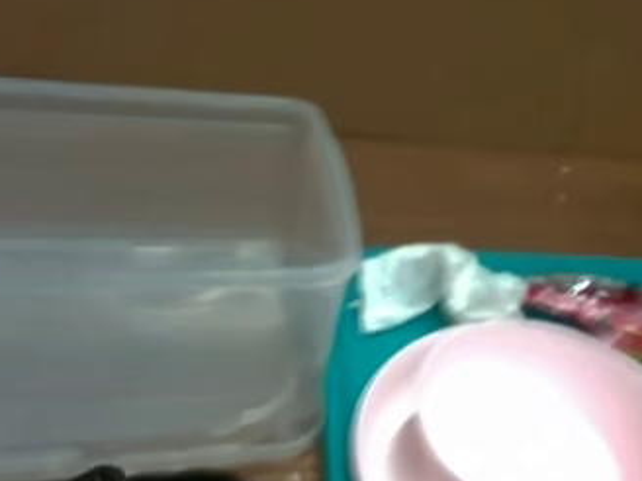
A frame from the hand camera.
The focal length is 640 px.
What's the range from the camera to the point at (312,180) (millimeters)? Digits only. 356
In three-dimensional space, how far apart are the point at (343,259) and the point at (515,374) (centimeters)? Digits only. 12.4
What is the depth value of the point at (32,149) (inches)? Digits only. 15.3
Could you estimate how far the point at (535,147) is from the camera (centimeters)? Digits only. 63.1
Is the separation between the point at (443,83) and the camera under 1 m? yes
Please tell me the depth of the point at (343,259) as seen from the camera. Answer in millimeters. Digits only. 261
